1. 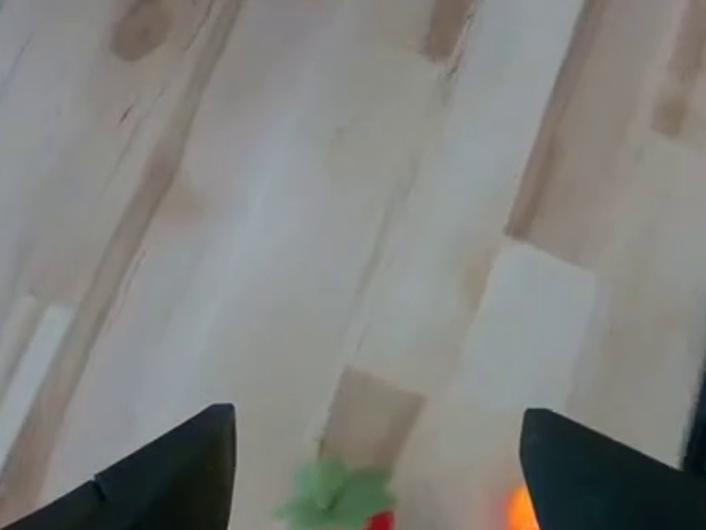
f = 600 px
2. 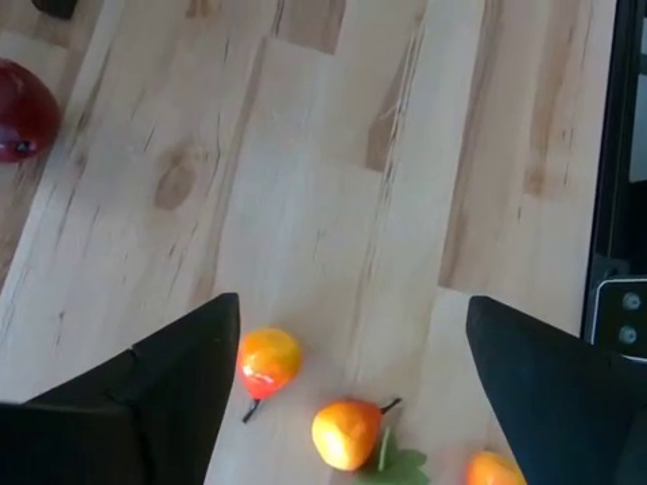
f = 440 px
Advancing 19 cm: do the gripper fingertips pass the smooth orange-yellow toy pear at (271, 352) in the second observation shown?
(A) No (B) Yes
(B) Yes
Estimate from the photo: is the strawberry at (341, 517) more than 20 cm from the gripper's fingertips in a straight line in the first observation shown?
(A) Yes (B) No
(B) No
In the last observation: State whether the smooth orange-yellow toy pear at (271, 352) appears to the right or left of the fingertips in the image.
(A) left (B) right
(A) left
